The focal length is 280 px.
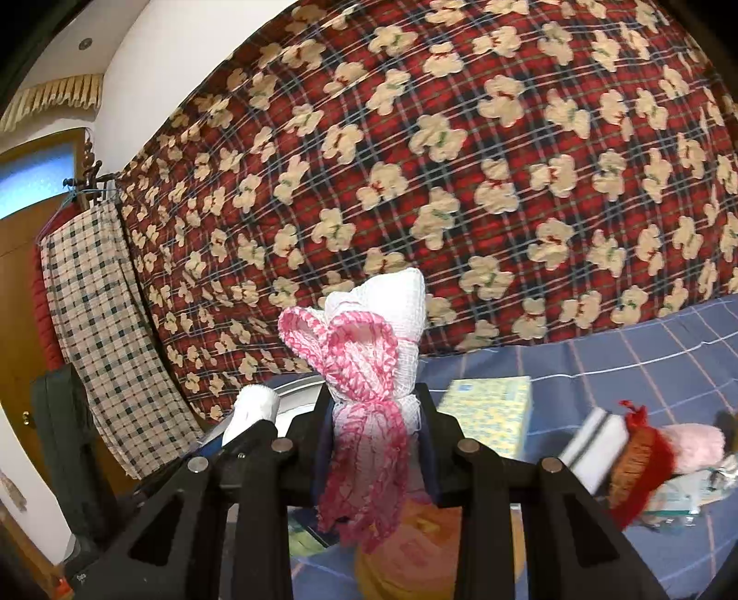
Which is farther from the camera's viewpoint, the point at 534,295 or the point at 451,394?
the point at 534,295

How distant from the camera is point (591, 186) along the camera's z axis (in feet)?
0.896

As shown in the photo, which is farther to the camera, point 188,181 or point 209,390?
point 209,390

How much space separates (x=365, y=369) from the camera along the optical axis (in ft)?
0.334

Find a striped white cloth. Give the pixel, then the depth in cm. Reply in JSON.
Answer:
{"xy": [595, 443], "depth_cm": 14.2}

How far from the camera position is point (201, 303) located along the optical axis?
27.28 inches

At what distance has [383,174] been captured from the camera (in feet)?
1.195

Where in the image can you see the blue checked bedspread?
[646,360]

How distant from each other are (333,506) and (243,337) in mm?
662

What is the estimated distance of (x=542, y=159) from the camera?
0.934 ft

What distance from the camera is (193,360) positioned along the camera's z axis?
786mm

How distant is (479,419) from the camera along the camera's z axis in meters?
0.233

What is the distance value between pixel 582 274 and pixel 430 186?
26.0 centimetres

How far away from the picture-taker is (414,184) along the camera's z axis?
0.356 m

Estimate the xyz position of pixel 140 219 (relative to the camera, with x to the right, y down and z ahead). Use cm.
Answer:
(-72.9, -30.9, 62.9)

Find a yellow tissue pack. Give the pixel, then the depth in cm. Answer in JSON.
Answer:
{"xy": [489, 411], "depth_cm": 23.7}

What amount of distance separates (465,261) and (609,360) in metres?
0.256

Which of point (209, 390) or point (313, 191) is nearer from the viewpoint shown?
point (313, 191)

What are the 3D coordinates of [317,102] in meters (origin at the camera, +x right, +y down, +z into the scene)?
(-0.092, -0.359, 0.366)

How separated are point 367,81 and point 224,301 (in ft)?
1.785
